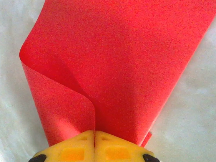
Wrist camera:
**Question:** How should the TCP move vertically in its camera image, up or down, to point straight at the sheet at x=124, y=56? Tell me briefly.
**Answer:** Up, in the image.

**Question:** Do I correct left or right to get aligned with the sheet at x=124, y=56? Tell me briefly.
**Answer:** Right!

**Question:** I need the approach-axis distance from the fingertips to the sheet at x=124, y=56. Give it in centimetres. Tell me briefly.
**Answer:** The sheet at x=124, y=56 is 0.9 centimeters ahead.

